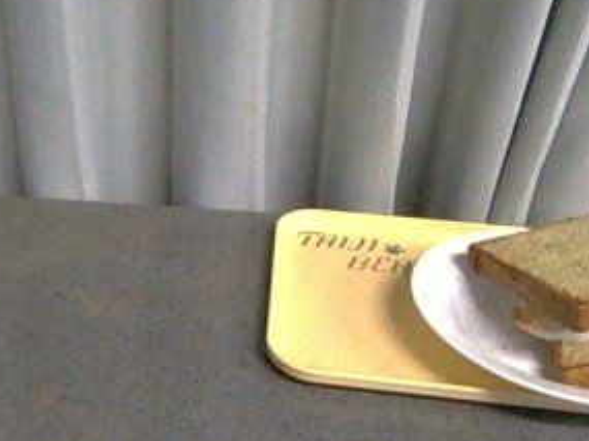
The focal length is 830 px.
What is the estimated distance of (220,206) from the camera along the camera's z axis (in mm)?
715

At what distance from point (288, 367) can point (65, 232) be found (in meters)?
0.269

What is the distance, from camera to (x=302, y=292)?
0.607m

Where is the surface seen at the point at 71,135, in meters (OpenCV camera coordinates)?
(-0.184, -0.070, 0.675)

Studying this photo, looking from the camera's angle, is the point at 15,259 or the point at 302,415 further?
the point at 15,259

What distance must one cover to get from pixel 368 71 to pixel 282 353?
0.248 metres

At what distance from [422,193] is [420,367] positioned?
0.861 feet

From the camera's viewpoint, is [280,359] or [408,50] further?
[408,50]

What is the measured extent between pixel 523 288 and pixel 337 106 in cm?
23.5

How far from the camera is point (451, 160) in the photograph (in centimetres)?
72.9

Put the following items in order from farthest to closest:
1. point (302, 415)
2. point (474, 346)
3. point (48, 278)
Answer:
point (48, 278)
point (474, 346)
point (302, 415)

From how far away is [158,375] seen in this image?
503mm

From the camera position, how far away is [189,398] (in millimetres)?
485

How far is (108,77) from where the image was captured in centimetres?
67.7

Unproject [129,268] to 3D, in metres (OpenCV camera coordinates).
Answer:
(-0.128, 0.036, 0.629)

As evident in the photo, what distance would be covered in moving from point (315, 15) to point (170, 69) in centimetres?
12.1

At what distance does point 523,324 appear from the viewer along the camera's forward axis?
552mm

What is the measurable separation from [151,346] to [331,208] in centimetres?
25.9

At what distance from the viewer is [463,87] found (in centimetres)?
70.1

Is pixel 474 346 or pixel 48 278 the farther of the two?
pixel 48 278

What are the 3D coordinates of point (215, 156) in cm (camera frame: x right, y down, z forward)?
(-6.6, -5.2, 68.9)

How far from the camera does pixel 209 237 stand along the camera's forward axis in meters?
0.689

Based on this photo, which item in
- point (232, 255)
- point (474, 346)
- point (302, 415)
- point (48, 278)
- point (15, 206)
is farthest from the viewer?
point (15, 206)
